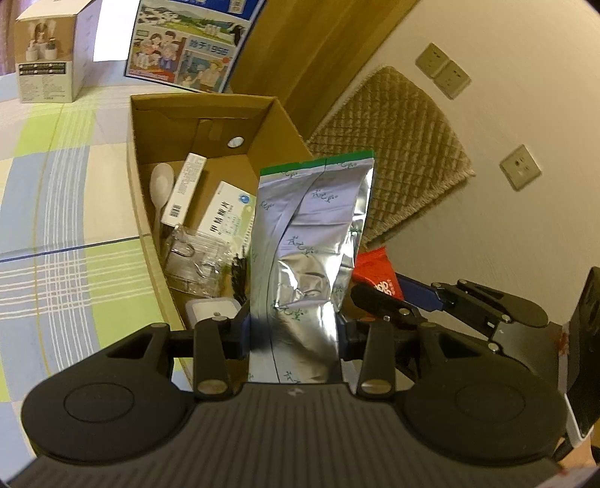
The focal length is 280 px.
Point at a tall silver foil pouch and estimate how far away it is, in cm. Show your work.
Location: (311, 240)
Edge pixels: (250, 258), (352, 272)
Size in pixels = √((352 - 250)² + (272 - 258)²) = 103 px
Actual size ≈ 4.7 cm
Distance from the camera = focal length · actual size / size in pixels = 280 · 4.7 / 103 = 12.8 cm
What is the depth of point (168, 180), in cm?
34.0
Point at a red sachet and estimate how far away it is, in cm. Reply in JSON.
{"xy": [377, 276], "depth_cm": 19.3}
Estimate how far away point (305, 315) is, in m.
0.114
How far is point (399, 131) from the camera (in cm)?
66.3
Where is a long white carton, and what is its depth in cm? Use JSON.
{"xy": [185, 189], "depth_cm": 32.9}
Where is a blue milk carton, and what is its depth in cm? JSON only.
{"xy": [187, 41], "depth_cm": 37.8}
